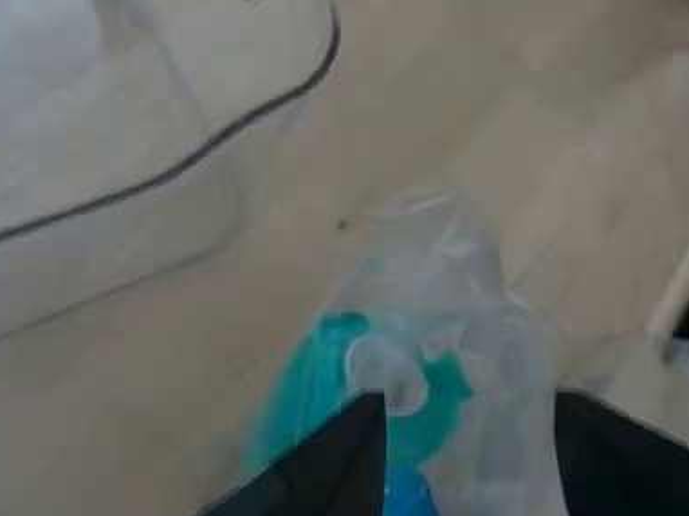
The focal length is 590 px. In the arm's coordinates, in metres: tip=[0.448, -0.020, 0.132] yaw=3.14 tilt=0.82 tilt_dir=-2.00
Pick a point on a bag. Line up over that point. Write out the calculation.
Bag: at (468, 327)
Where the gripper would land: (308, 480)
Gap right in the image ~ 0.065 m
Gap up in the image ~ 0.067 m
Image right, in the arm's axes = (cos(yaw), sin(yaw)) = (cos(3.14), sin(3.14)) = (-1.000, 0.002)
Image up, in the arm's axes = (-sin(yaw), cos(yaw)) = (-0.002, -1.000)
Move = gap right * image right + gap up * image up = 0.065 * (-1.000, 0.002) + 0.067 * (-0.002, -1.000) = (-0.065, -0.067) m
New position = tip + move = (0.448, -0.020) + (-0.065, -0.067) = (0.383, -0.087) m
Distance to move = sqrt((-0.065)**2 + (-0.067)**2) = 0.093 m
Already lined up (within 0.02 m)? 0.093 >= 0.02, so no
